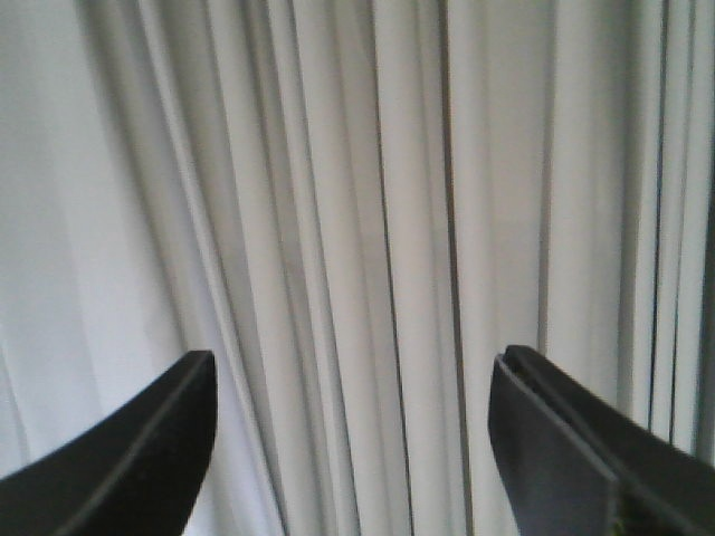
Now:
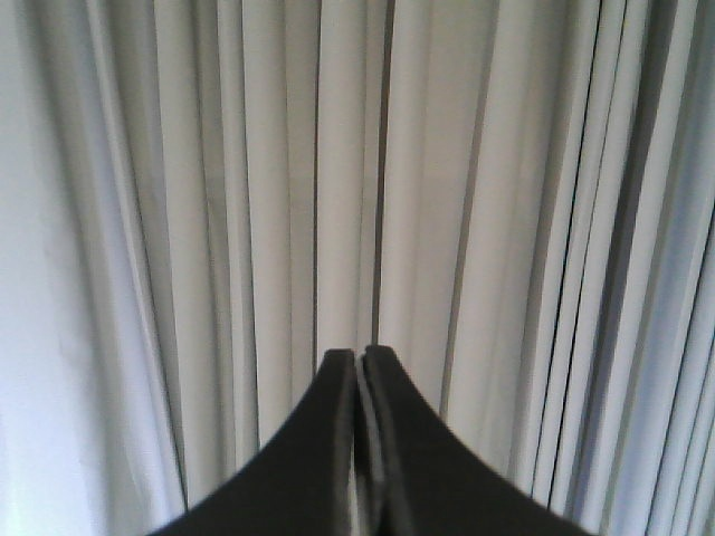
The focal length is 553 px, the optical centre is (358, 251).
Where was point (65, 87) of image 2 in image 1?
[151, 179]
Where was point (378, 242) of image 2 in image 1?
[453, 290]
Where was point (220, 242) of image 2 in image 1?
[300, 302]
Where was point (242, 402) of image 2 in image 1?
[334, 454]
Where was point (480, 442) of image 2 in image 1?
hidden
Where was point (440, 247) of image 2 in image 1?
[518, 290]
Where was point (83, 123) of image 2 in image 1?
[169, 208]
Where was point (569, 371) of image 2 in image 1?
[669, 409]
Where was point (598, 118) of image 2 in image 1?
[674, 149]
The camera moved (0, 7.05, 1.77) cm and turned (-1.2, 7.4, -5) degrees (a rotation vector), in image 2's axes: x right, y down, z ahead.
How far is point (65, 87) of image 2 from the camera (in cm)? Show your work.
Same point in image 1: (151, 179)
Lens distortion: small
Corrected for the turn = (151, 179) rotated by (1.2, -7.4, 5) degrees = (72, 140)
Parallax in y = 140 - 87 = 53 px
Pixels from centre = 140 - 251 = -111 px
Depth = (focal length * move down - pixels from centre * move ahead) / parallax = (553 * 7.05 - (-111) * 1.77) / 53 = (3898.65 - (-196.47)) / 53 = 4095.12 / 53 = 77.3 cm
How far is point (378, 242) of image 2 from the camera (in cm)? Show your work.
Same point in image 1: (453, 290)
Lens distortion: small
Corrected for the turn = (453, 290) rotated by (1.2, -7.4, 5) degrees = (377, 283)
Parallax in y = 283 - 242 = 41 px
Pixels from centre = 283 - 251 = 32 px
Depth = (focal length * move down - pixels from centre * move ahead) / parallax = (553 * 7.05 - 32 * 1.77) / 41 = (3898.65 - 56.64) / 41 = 3842.01 / 41 = 93.7 cm
